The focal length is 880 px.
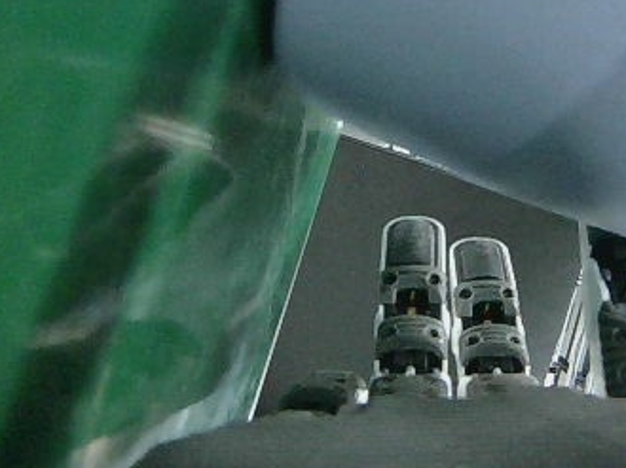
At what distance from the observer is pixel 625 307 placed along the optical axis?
0.16m

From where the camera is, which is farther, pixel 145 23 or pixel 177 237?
pixel 177 237

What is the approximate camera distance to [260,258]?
0.24 metres

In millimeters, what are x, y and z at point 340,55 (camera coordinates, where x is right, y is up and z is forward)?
(5, 31, 150)

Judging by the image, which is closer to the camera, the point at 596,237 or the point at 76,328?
the point at 76,328

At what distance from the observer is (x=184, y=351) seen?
6.40 inches

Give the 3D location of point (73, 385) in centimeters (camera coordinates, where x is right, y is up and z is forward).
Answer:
(-2.8, -1.7, 10.9)

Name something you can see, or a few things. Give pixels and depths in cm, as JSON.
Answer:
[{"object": "cup", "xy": [526, 12], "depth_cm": 12.9}]

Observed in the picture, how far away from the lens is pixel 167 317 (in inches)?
5.52

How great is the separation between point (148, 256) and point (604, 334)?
0.09 metres

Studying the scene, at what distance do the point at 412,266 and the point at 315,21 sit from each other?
0.347 ft

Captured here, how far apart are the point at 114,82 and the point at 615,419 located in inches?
2.61

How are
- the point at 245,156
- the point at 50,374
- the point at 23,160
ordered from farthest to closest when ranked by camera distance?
the point at 245,156
the point at 50,374
the point at 23,160

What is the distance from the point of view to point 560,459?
0.09 meters

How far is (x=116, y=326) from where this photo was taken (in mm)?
118

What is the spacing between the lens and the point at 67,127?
8.4 centimetres

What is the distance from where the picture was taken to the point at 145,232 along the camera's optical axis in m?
0.12

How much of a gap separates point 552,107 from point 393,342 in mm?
105
